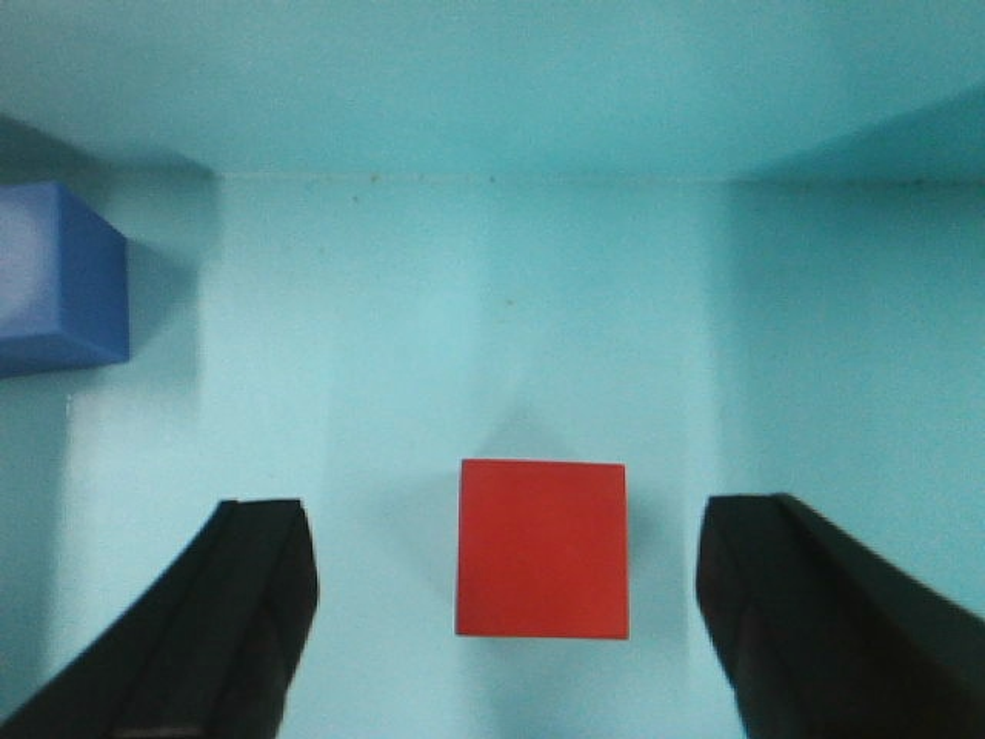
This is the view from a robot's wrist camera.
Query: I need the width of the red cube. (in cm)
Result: 3.5cm
